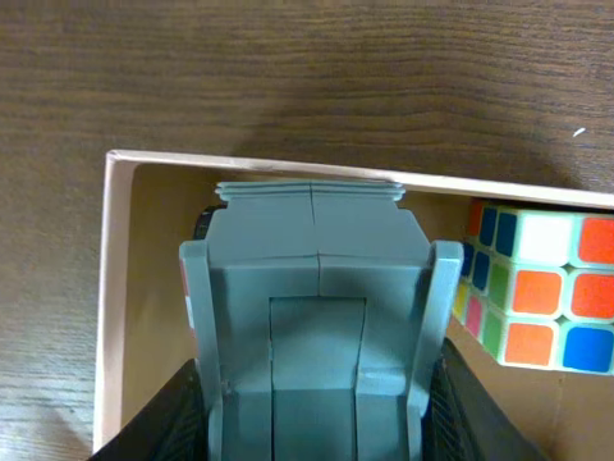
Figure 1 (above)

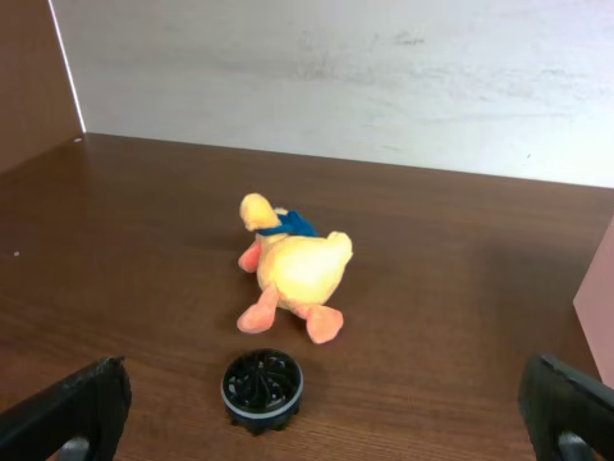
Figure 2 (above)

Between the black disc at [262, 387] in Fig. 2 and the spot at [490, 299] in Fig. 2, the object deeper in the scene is the spot at [490, 299] in Fig. 2.
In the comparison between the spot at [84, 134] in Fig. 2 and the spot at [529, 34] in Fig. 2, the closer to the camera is the spot at [529, 34] in Fig. 2.
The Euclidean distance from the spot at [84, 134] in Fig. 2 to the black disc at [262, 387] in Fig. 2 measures 61.1 cm.
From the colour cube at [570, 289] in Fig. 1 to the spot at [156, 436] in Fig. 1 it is 14.7 cm.
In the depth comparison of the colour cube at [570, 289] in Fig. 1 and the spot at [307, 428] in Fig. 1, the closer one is the spot at [307, 428] in Fig. 1.
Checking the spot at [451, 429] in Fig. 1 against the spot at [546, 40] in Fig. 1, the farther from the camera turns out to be the spot at [546, 40] in Fig. 1.
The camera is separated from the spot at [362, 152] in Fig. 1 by 20.5 cm.
